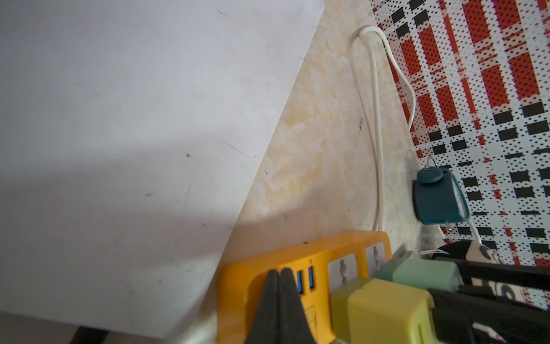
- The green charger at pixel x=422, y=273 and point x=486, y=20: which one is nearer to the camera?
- The green charger at pixel x=422, y=273 is closer.
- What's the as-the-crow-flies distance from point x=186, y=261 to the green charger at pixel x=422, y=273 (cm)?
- I get 15.7 centimeters.
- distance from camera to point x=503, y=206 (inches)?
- Maybe 15.3 inches.
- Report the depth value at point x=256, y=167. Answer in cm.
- Point x=256, y=167 sits about 11.9 centimeters away.
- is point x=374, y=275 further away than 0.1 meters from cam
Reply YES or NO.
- YES
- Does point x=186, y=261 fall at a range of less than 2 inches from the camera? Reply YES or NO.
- NO
